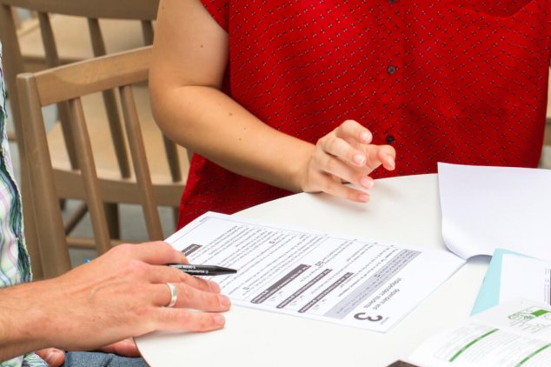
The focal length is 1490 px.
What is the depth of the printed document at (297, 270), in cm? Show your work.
Opposite edges: (166, 240), (438, 287)
Actual size ≈ 27.2 cm
Size in the image = √((438 − 166)² + (287 − 240)²) = 276 px
Distance from the camera = focal length × actual size ÷ size in the image = 1490 × 27.2 ÷ 276 = 146.8 cm
